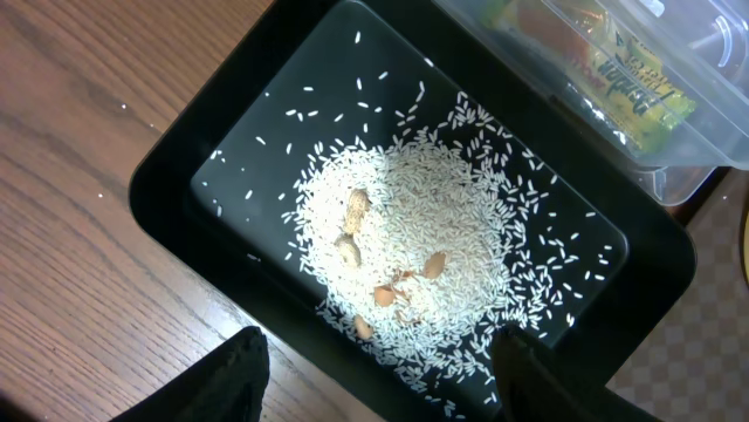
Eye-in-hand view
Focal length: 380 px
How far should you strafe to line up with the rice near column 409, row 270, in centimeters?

right: 2.0

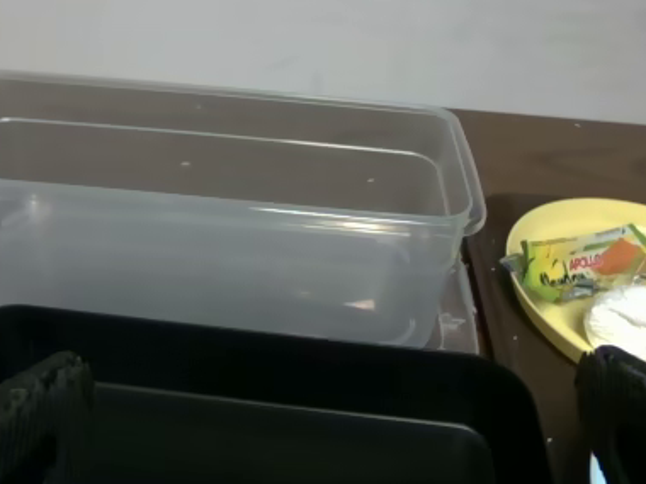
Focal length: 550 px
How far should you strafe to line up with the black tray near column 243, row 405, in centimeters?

left: 4.4

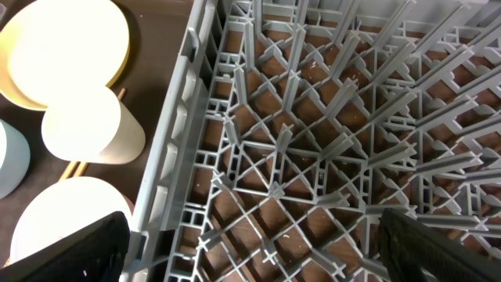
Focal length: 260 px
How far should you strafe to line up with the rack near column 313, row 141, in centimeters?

right: 7.5

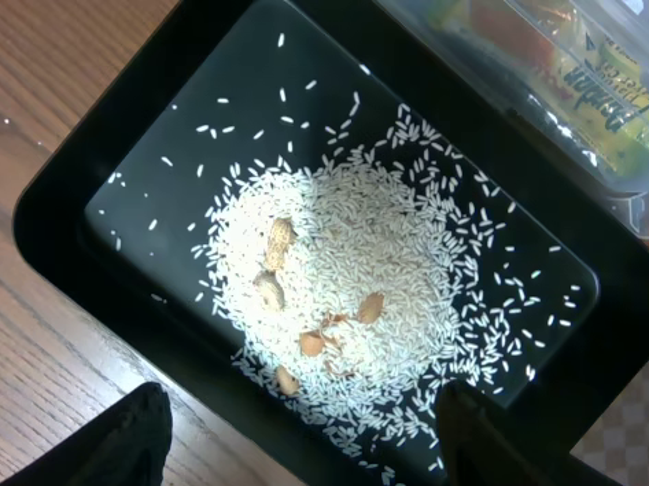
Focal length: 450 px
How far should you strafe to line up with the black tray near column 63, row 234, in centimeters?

left: 11.9

